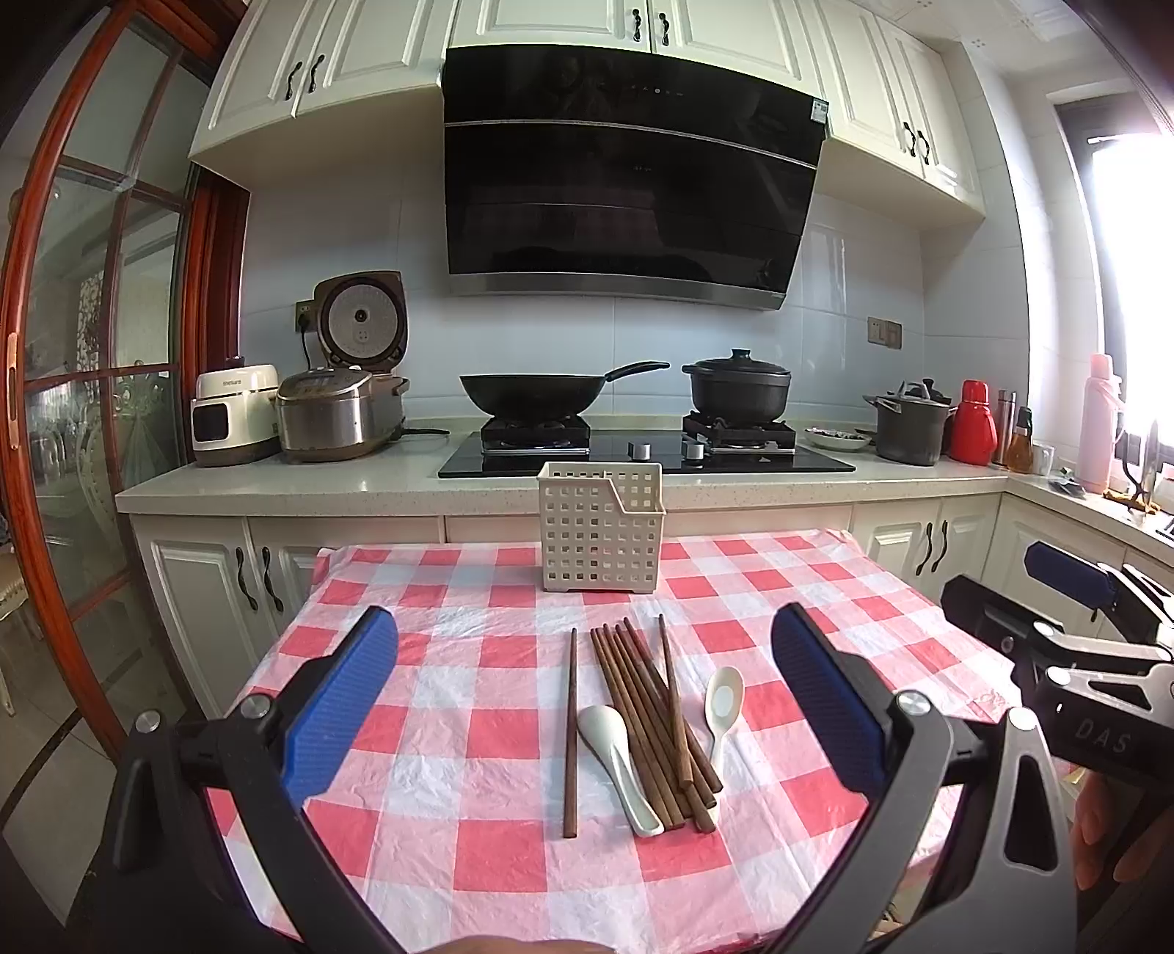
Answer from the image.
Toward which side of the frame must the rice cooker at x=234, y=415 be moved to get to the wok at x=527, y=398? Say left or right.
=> right
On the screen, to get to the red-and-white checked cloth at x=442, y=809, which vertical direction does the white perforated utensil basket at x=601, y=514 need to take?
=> down
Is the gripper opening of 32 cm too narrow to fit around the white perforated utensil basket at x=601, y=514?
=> no
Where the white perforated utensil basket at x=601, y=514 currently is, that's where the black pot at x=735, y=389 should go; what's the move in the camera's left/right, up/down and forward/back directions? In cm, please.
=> left 29 cm / down 23 cm / back 37 cm
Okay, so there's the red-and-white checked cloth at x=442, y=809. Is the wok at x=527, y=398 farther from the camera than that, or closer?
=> farther
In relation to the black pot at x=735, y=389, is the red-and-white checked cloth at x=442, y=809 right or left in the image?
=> left
